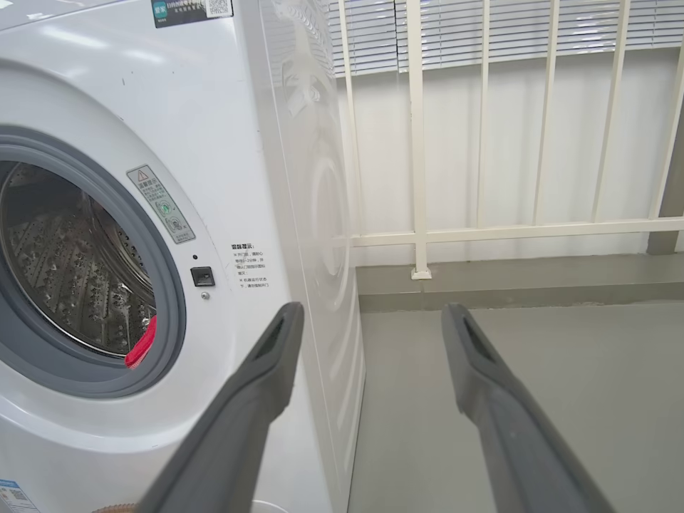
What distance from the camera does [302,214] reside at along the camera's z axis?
382 millimetres

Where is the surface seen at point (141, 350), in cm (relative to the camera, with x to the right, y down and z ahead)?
(-25.8, 12.1, 45.7)

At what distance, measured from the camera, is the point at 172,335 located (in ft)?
1.334

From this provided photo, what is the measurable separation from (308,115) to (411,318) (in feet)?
2.492

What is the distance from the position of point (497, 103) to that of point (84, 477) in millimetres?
1267

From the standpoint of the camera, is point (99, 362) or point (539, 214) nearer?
point (99, 362)

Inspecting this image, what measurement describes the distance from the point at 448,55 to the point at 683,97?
2.364 feet

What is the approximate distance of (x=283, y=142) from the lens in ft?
1.114

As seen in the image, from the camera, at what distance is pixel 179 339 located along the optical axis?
0.413 metres

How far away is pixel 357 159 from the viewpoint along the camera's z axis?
1101 mm

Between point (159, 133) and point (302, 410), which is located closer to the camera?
point (159, 133)

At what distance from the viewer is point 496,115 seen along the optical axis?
1.045 m

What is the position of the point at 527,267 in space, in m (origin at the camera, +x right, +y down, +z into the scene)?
(0.637, 0.037, 1.166)

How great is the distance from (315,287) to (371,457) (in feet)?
1.348

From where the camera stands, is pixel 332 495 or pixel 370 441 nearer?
pixel 332 495

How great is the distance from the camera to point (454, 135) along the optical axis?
107.9cm

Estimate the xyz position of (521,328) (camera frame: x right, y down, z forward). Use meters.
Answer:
(0.510, 0.206, 0.969)

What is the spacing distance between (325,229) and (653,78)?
1.178 metres

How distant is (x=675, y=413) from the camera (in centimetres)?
62.2

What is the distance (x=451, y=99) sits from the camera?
1.043m

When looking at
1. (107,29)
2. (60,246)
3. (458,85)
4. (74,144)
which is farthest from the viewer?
(458,85)

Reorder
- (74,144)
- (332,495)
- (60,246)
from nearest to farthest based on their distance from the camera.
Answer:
(74,144)
(332,495)
(60,246)

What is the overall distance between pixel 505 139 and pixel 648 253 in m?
0.680
